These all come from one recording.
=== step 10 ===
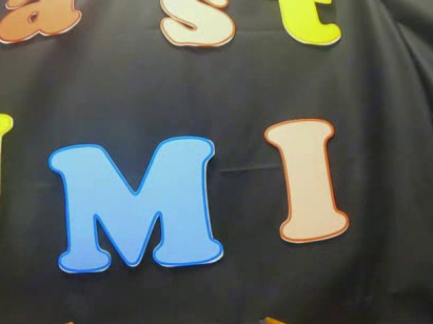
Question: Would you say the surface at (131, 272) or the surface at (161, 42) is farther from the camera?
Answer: surface at (161, 42)

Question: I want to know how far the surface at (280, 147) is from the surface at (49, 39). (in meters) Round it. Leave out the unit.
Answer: 0.62

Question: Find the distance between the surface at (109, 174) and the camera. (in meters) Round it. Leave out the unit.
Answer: 0.66

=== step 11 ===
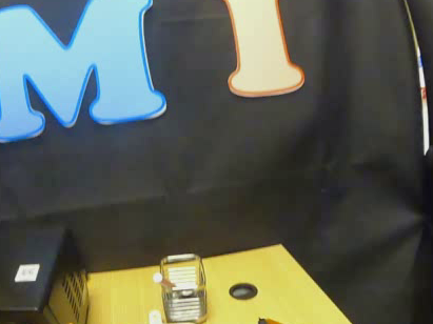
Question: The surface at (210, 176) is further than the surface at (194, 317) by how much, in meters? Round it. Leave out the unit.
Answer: 0.16

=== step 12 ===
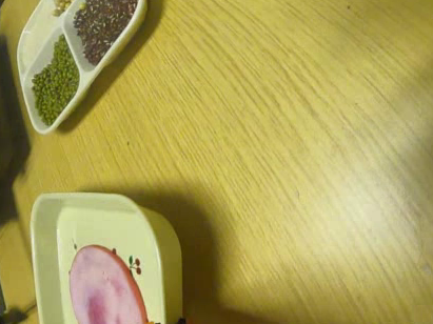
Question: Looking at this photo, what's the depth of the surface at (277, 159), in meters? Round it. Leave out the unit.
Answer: 0.14

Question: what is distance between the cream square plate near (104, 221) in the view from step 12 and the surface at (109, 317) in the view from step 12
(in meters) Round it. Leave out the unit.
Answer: 0.06

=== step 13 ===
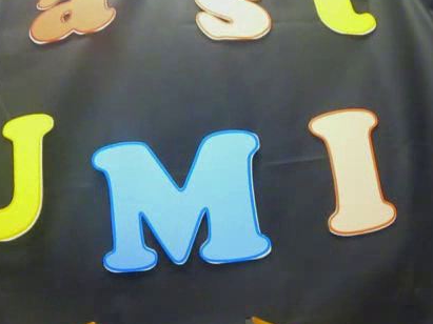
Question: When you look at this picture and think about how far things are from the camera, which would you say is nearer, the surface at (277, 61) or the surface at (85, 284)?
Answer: surface at (85, 284)

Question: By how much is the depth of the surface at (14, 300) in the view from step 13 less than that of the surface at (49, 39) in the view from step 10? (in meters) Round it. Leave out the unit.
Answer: 0.11

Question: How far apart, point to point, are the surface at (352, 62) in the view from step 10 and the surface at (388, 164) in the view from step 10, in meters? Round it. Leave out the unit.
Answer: 0.31

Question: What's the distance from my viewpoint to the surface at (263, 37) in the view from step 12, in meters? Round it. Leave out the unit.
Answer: 0.15

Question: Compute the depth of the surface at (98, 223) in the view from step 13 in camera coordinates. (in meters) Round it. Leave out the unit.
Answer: 0.64

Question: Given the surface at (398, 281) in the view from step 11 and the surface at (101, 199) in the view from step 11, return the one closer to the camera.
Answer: surface at (101, 199) in the view from step 11

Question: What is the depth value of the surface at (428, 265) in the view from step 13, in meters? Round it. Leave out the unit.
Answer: 0.63

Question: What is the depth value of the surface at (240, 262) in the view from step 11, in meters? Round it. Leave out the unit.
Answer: 0.71

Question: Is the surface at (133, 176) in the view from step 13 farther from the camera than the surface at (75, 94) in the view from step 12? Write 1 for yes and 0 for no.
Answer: 1

